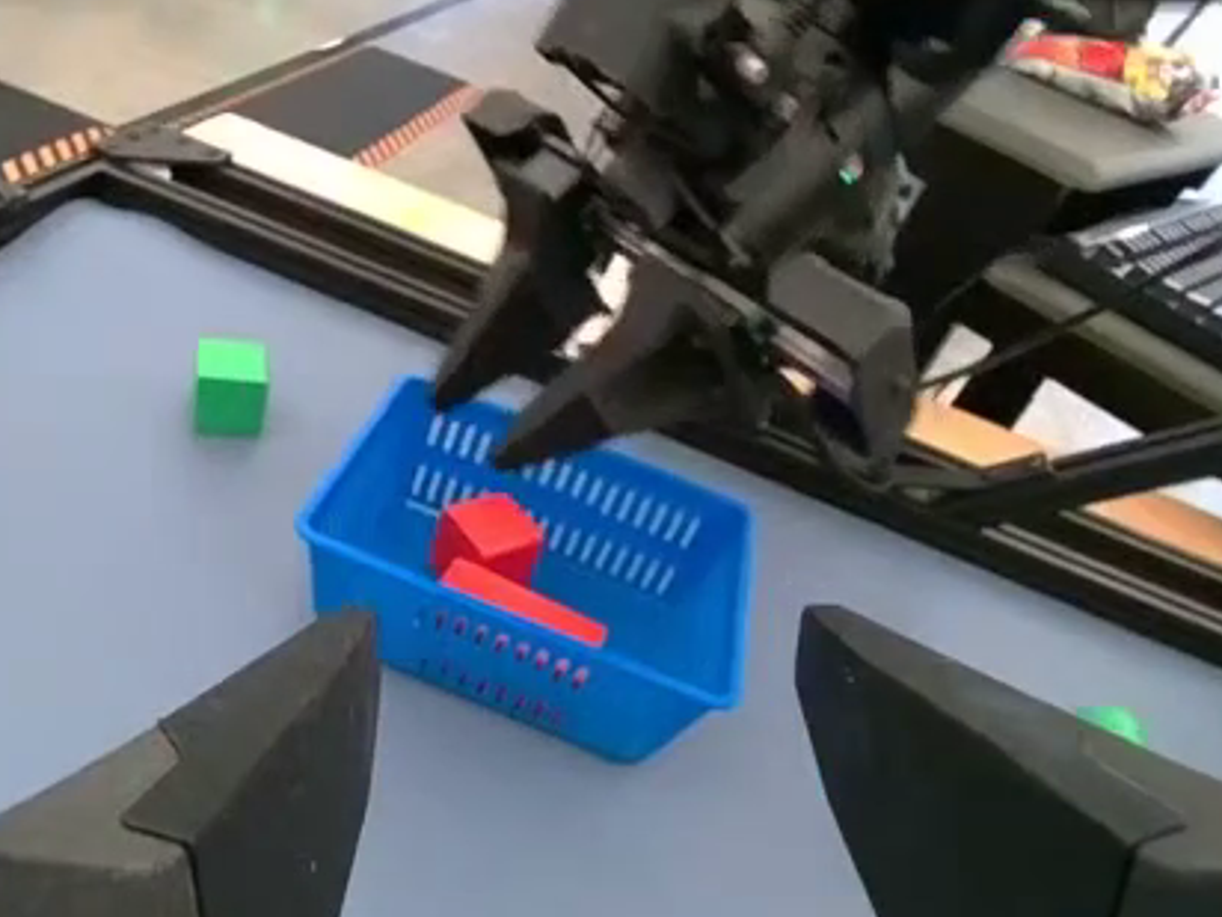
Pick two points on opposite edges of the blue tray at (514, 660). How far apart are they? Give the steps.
True size ≈ 15.4 cm
Opposite edges: (323, 481), (743, 660)
Size in the image = √((743 − 323)² + (660 − 481)²) = 457 px
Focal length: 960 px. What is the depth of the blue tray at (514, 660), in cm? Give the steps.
Distance from the camera = focal length × true size / size in the image = 960 × 15.4 / 457 = 32.4 cm
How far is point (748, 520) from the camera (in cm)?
37.7
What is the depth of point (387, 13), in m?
4.091
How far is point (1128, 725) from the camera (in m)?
0.409
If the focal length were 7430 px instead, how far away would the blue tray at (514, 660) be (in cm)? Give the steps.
Distance from the camera = focal length × true size / size in the image = 7430 × 15.4 / 457 = 250.4 cm
